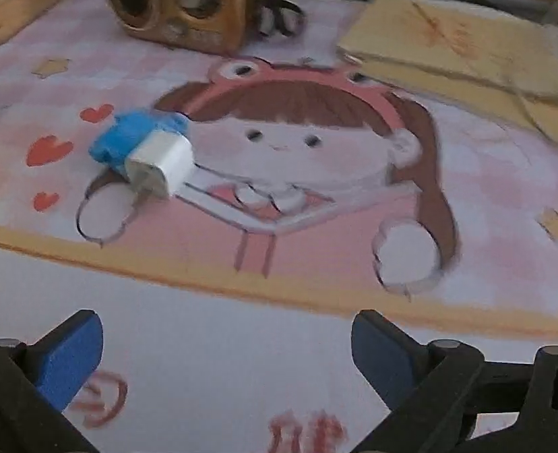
Are the camera and the pink cartoon desk mat at <480, 169> more than 5.3 inches apart?
Yes.

How far does the spot at <493, 257> lie from the point of view of this shot?
9.5 inches.

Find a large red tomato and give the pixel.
Not in frame.

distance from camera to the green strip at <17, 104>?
Can't see any green strip.

Tell me the distance from the camera to the spot at <443, 443>.
2.6 inches.

